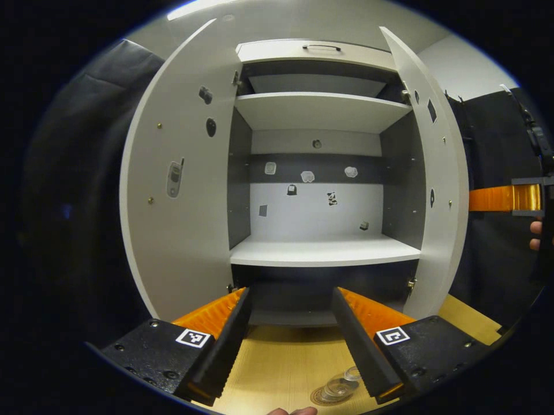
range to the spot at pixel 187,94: 20 centimeters
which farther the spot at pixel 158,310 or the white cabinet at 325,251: the white cabinet at 325,251
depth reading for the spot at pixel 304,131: 63 centimeters
